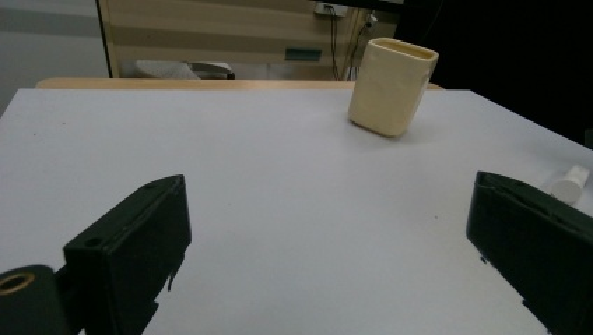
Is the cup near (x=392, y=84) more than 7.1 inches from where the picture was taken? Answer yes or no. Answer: yes
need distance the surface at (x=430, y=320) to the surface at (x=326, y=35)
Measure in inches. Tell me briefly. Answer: That's roughly 64 inches.
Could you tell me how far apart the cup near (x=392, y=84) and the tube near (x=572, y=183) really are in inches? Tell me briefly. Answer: About 9 inches, straight-line.
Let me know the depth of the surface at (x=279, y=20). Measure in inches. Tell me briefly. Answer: The camera is 57 inches from the surface at (x=279, y=20).
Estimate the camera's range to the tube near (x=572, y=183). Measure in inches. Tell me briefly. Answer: Somewhere near 14 inches.
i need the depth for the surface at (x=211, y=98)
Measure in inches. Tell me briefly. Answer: Approximately 17 inches.
